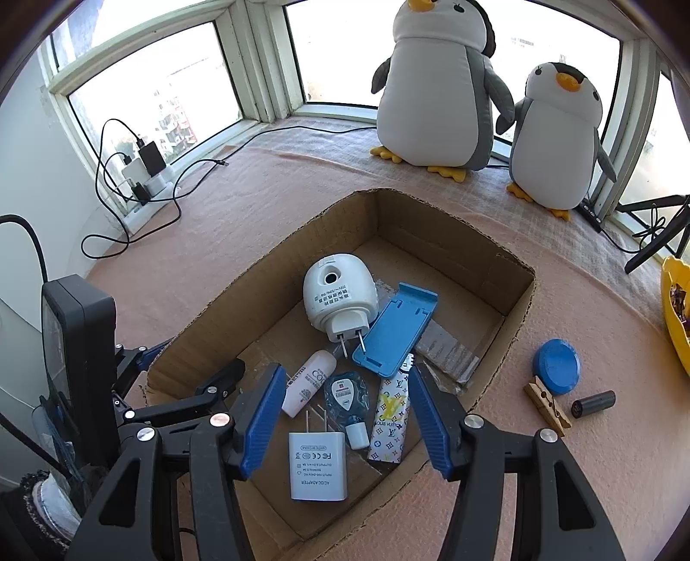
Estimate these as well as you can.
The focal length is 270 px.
Which is the closer of the two, the pink tube seen at (x=308, y=383) or the pink mat seen at (x=258, y=207)? The pink tube.
Quick one: depth of pixel (x=199, y=94)? 396mm.
Which is closer: pixel (x=266, y=176), the wooden clothespin seen at (x=547, y=406)? The wooden clothespin seen at (x=547, y=406).
Not the pixel distance, the real one: how far is the patterned tube seen at (x=390, y=421) from the wooden clothespin seen at (x=547, y=406)? 128mm.
What depth does the camera see the blue lid seen at (x=556, y=366) at? 165mm.
distance the pink mat seen at (x=258, y=207) and the blue lid seen at (x=556, y=366) 383mm.
